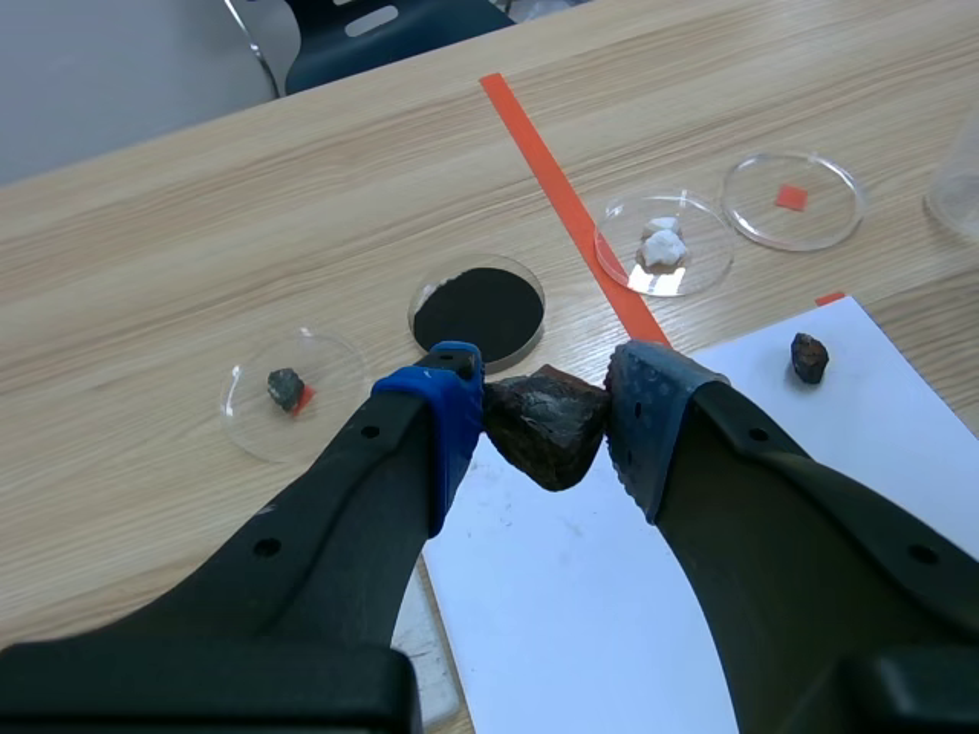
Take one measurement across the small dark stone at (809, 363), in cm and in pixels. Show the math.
True size ~ 2.7 cm
Edges: (809, 335), (809, 383)
Size in the image = 383 - 335 = 48 px
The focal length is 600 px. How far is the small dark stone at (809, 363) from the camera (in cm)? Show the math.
Distance = focal length * true size / size in the image = 600 * 2.7 / 48 = 33.8 cm
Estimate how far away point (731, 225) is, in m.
0.407
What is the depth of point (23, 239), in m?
0.475
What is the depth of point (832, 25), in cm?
50.8
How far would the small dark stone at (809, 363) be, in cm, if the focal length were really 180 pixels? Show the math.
Distance = focal length * true size / size in the image = 180 * 2.7 / 48 = 10.1 cm
